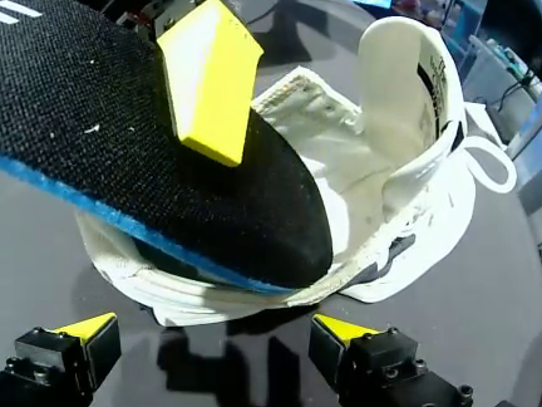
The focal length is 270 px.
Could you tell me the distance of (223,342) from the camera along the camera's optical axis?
0.16 meters

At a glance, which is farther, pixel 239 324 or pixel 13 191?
pixel 13 191

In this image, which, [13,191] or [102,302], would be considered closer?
[102,302]

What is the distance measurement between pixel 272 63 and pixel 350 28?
9.07 inches

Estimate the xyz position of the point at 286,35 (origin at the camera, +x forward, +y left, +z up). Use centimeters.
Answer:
(36.2, -3.5, 26.5)

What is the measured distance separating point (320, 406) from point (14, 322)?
27.7cm

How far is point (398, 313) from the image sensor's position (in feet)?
0.60

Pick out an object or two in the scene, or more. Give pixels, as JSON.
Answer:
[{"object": "insole", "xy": [62, 112]}, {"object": "shoe", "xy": [405, 163]}]

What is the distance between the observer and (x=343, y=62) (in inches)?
13.19

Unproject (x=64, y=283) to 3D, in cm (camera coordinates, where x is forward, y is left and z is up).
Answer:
(16.7, 17.2, -6.6)

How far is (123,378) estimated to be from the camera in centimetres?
14.0

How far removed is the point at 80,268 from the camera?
0.18 m

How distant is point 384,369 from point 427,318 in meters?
0.16

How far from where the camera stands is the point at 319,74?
31.2 centimetres

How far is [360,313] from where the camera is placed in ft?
0.59

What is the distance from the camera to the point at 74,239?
0.611 ft

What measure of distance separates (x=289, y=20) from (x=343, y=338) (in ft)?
1.60

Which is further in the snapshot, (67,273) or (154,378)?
(67,273)
